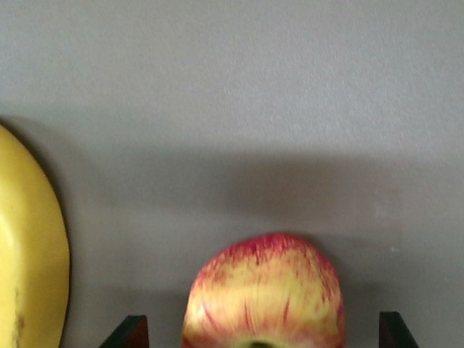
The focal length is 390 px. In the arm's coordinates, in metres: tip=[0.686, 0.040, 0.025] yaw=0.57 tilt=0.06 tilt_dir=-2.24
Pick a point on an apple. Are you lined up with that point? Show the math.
Apple: pixel (264, 322)
Going straight down, the gripper lands at: (266, 322)
Gap right in the picture ≈ 0.003 m
Gap up in the picture ≈ 0.014 m
Picture right, in the arm's axes = (cos(yaw), sin(yaw)) = (cos(0.57), sin(0.57)) = (0.842, 0.540)
Picture up, in the arm's axes = (-sin(yaw), cos(yaw)) = (-0.540, 0.842)
Move = gap right × picture right + gap up × picture up = 0.003 × (0.842, 0.540) + 0.014 × (-0.540, 0.842) = (-0.005, 0.013) m
New position = tip + move = (0.686, 0.040) + (-0.005, 0.013) = (0.681, 0.053) m
Length of the move = √((-0.005)² + 0.013²) = 0.014 m
Lined up (within 0.02 m)? 0.014 < 0.02, so yes
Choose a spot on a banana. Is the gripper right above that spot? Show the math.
Banana: pixel (9, 261)
Going straight down, the gripper lands at: (266, 322)
Gap right in the picture ≈ -0.110 m
Gap up in the picture ≈ 0.027 m
Picture right, in the arm's axes = (cos(yaw), sin(yaw)) = (cos(0.57), sin(0.57)) = (0.842, 0.540)
Picture up, in the arm's axes = (-sin(yaw), cos(yaw)) = (-0.540, 0.842)
Move = gap right × picture right + gap up × picture up = -0.110 × (0.842, 0.540) + 0.027 × (-0.540, 0.842) = (-0.107, -0.037) m
New position = tip + move = (0.686, 0.040) + (-0.107, -0.037) = (0.579, 0.003) m
Length of the move = √((-0.107)² + (-0.037)²) = 0.113 m
Lined up (within 0.02 m)? 0.113 ≥ 0.02, so no
